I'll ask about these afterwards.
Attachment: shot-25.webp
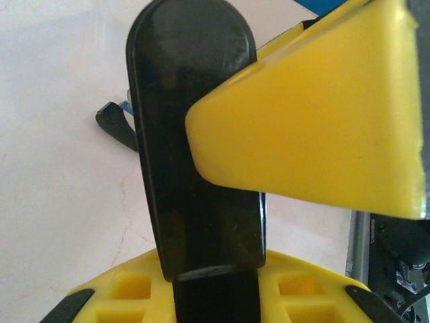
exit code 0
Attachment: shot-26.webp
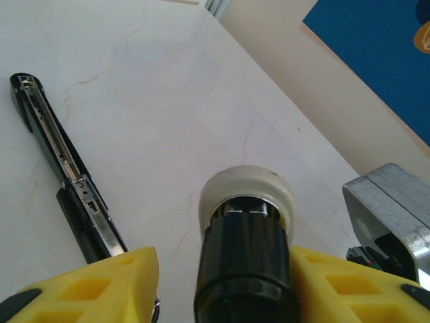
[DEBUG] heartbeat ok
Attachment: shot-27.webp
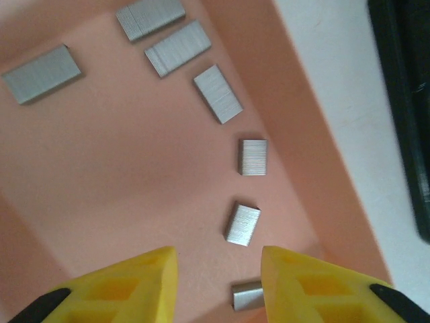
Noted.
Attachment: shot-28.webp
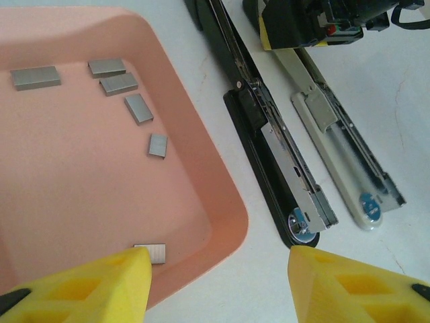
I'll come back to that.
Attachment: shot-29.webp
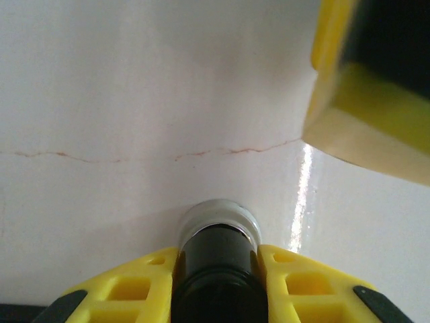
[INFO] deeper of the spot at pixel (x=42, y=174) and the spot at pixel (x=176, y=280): The spot at pixel (x=42, y=174).
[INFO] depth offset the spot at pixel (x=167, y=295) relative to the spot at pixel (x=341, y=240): -59 mm.
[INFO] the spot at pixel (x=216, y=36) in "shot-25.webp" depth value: 54 mm.
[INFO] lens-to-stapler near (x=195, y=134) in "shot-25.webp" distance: 52 mm.
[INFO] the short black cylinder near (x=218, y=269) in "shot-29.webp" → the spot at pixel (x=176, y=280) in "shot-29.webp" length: 13 mm.
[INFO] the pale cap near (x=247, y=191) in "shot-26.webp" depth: 91 mm.
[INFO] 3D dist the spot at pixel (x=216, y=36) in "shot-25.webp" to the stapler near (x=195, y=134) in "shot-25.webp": 21 mm.
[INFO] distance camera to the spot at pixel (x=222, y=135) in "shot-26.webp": 433 mm.
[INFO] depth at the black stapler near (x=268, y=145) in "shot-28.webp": 217 mm.
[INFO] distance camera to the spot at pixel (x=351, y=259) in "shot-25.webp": 326 mm.
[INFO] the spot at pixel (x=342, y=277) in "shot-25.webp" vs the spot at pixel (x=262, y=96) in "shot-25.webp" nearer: The spot at pixel (x=262, y=96) in "shot-25.webp".
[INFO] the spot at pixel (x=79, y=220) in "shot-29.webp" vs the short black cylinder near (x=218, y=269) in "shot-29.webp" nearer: The short black cylinder near (x=218, y=269) in "shot-29.webp".
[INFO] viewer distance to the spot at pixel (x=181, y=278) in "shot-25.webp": 63 mm.
